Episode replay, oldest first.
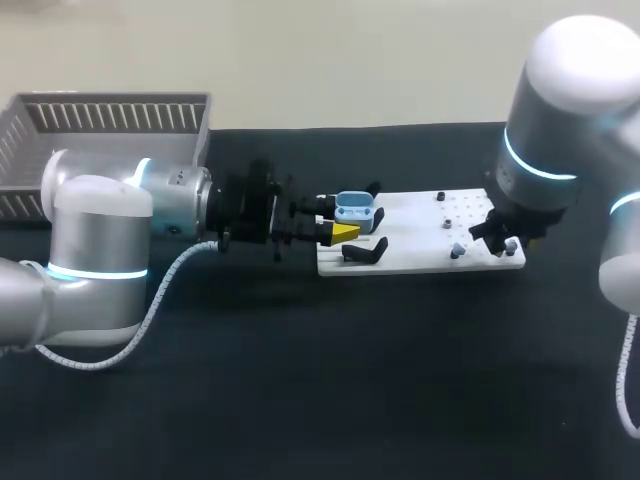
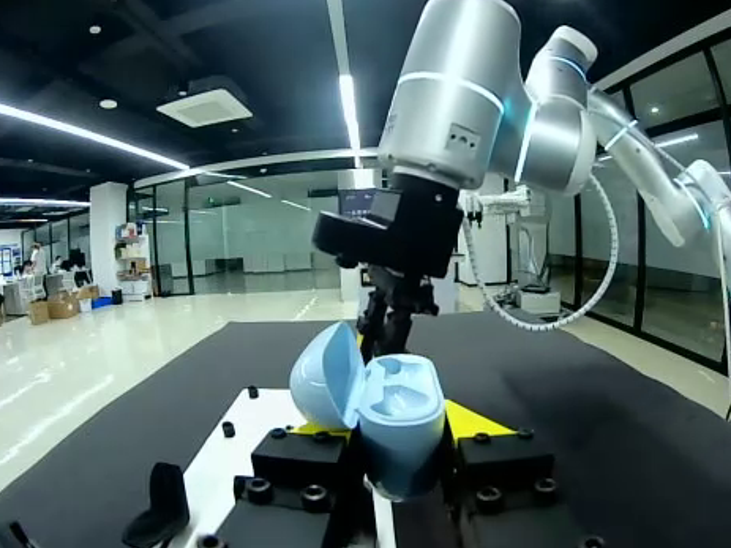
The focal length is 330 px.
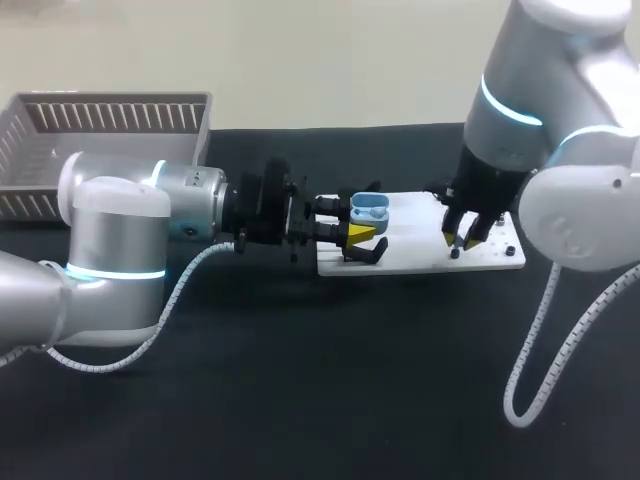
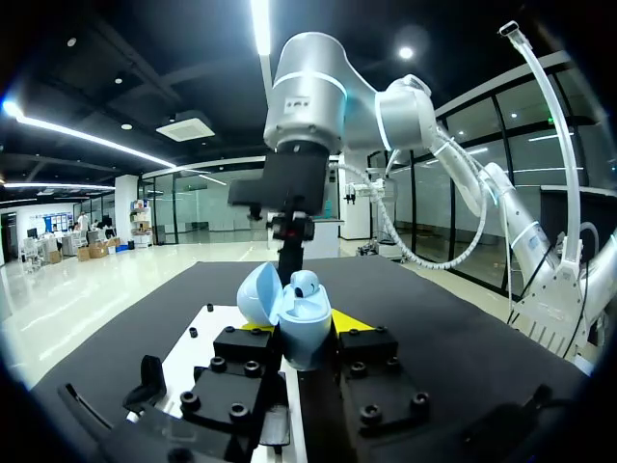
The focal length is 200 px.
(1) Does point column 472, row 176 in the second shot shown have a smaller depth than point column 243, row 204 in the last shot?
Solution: Nope
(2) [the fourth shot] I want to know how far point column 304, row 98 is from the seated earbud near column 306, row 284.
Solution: Around 0.2 metres
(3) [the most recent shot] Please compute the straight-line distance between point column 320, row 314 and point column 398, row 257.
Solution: Around 3.2 metres
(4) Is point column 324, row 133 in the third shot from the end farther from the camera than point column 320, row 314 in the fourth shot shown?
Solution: Yep
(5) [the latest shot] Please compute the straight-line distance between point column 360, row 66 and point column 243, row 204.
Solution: Around 2.9 metres
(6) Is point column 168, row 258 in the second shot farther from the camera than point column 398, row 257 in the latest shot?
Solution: Yep
